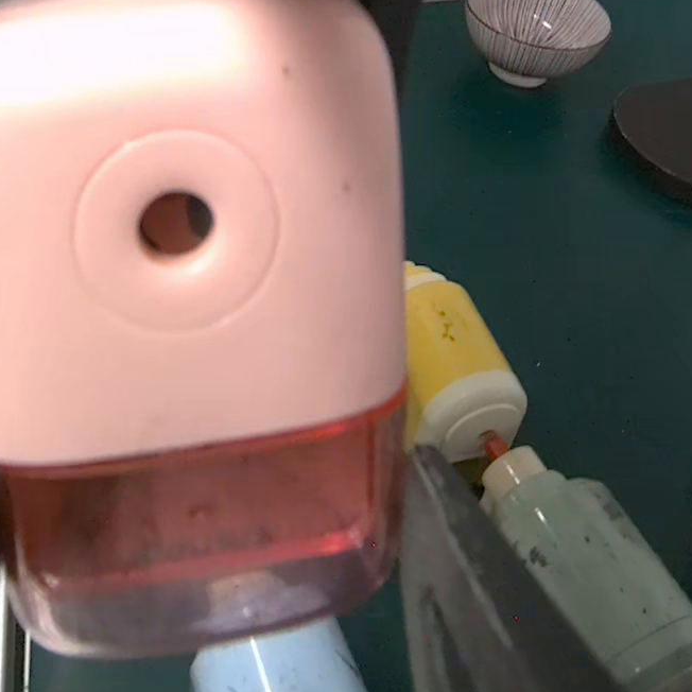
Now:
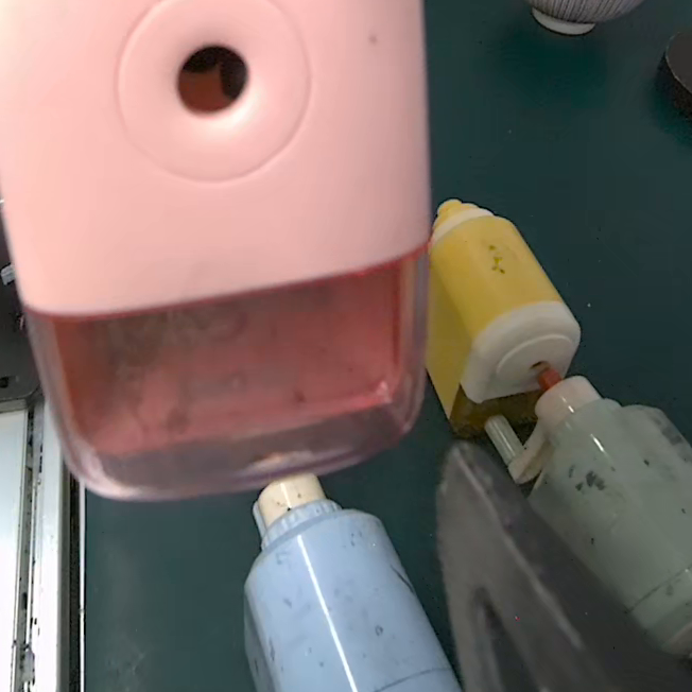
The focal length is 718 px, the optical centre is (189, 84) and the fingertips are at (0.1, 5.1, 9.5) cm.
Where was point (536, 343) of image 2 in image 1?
[484, 412]
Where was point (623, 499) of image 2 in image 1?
[565, 576]
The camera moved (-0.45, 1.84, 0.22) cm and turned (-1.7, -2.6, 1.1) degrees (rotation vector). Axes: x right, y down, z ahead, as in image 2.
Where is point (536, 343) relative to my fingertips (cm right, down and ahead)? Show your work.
Same point in image 1: (484, 412)
Lens distortion: small, but non-square pixels can throw off triangulation
Estimated depth ≈ 30.7 cm
Right of the camera ≈ 14.8 cm
Down from the camera ≈ 10.4 cm
From the fingertips = (right, down, depth) - fingertips = (14.8, 10.4, 30.7) - (0.1, 5.1, 9.5) = (14.7, 5.3, 21.2) cm
Is that point where the fingertips would close? no
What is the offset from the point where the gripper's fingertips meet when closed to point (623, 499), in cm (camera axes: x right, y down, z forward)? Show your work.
Same point in image 1: (565, 576)
Lens distortion: small, but non-square pixels can throw off triangulation
Estimated depth ≈ 26.6 cm
Right of the camera ≈ 16.1 cm
Down from the camera ≈ 14.4 cm
From the fingertips = (right, down, depth) - fingertips = (16.1, 14.4, 26.6) - (0.1, 5.1, 9.5) = (16.0, 9.3, 17.1) cm
Is that point where the fingertips would close? no
